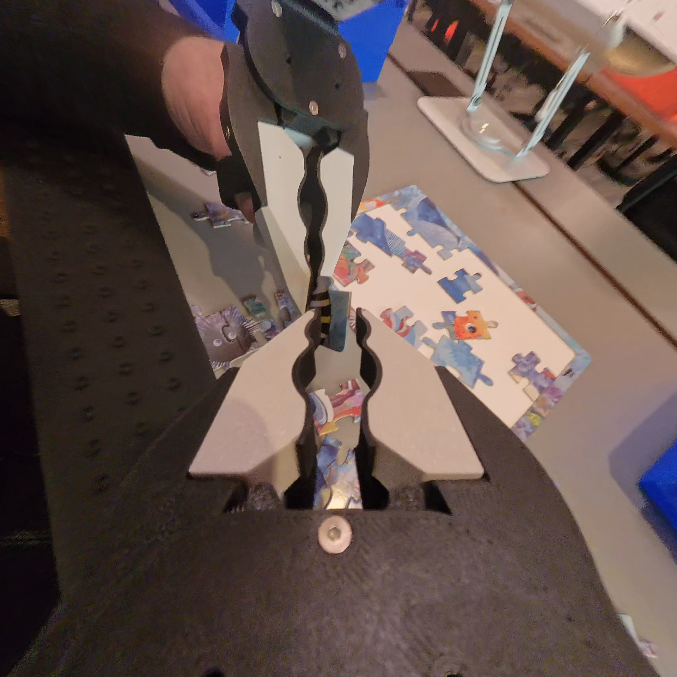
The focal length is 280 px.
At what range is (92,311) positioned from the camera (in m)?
0.200

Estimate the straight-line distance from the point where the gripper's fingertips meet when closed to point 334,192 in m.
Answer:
0.078

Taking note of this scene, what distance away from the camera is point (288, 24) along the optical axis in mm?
144

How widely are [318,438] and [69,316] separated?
0.193m

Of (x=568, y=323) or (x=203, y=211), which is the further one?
(x=568, y=323)

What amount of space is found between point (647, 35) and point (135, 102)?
49.1 centimetres

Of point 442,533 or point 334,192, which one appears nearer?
point 442,533

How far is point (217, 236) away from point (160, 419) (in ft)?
0.593

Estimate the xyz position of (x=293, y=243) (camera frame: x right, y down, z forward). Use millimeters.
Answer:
(-25, -54, 161)

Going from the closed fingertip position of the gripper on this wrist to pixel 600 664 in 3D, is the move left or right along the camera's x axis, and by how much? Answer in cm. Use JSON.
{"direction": "right", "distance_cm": 3.4}

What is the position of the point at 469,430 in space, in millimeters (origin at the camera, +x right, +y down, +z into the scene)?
(34, 24, 73)

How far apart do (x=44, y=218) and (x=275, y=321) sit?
0.194 m

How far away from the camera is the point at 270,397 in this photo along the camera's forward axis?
8.2 centimetres

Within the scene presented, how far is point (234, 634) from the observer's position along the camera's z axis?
0.039 meters

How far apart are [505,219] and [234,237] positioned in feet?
1.202

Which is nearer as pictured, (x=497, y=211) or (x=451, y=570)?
(x=451, y=570)

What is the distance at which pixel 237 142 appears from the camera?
0.139 meters

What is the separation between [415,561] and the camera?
0.046 meters

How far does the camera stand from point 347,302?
154 millimetres

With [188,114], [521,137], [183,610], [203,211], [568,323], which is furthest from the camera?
[521,137]

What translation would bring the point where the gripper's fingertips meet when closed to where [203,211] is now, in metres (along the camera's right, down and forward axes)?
(-0.137, -0.113, 0.135)

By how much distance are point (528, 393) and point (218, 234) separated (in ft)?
1.113

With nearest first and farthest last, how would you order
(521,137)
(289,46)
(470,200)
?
(289,46), (470,200), (521,137)

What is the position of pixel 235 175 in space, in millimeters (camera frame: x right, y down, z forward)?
(-62, -98, 170)

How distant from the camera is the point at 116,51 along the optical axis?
0.179 metres

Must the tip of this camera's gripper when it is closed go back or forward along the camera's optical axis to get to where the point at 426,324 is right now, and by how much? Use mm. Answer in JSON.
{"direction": "forward", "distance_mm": 134}

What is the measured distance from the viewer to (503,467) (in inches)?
2.55
